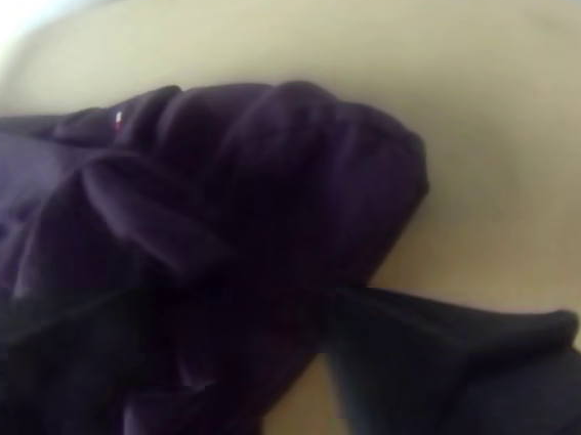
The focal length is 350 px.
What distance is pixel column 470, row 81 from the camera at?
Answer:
Roughly 15.3cm.
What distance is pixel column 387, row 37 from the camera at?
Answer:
Roughly 17.5cm.
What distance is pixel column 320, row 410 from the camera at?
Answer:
Roughly 12.8cm.
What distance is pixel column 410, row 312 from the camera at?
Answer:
Roughly 7.4cm.
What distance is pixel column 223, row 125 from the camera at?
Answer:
Roughly 13.0cm.
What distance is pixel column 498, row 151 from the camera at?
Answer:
Roughly 14.0cm.
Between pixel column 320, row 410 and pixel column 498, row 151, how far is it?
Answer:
Roughly 13.5cm.
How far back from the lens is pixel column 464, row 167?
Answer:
Roughly 14.3cm.
